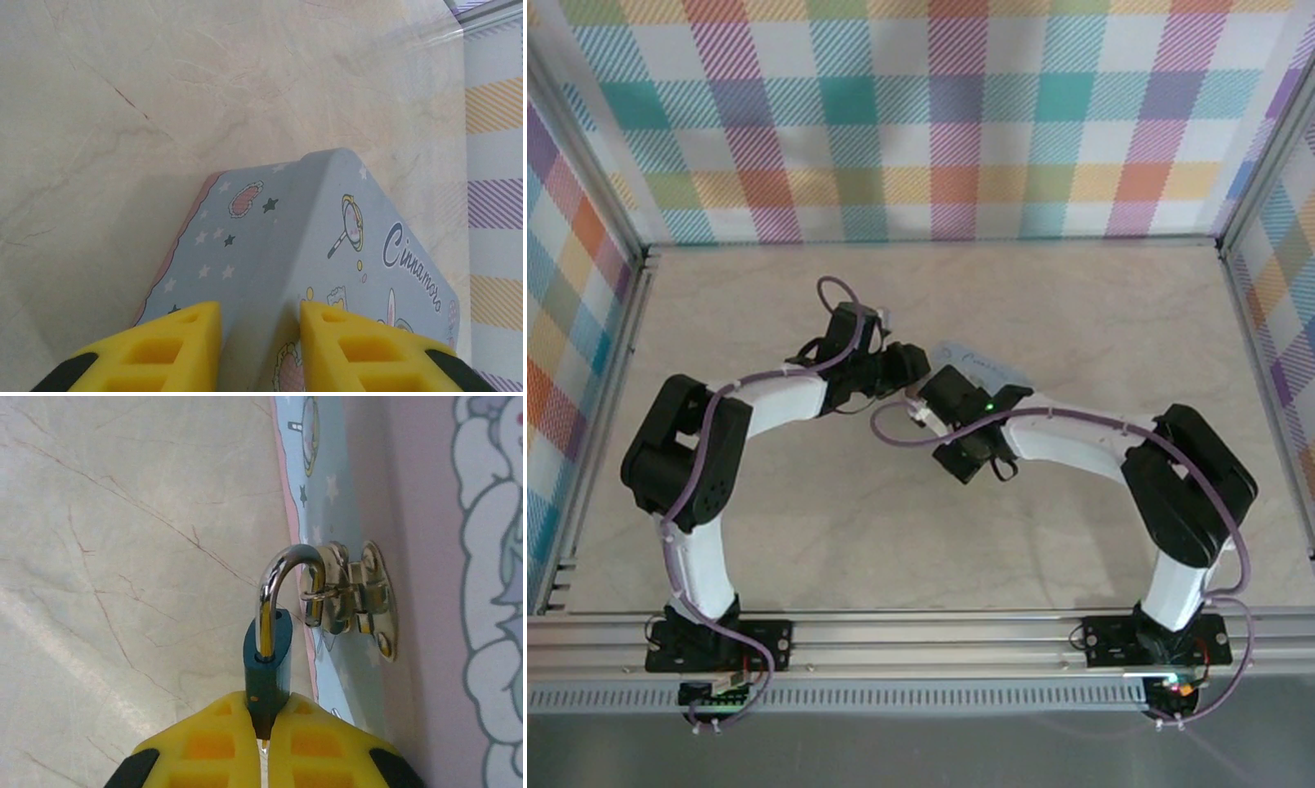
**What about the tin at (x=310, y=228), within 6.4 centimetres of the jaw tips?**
Yes

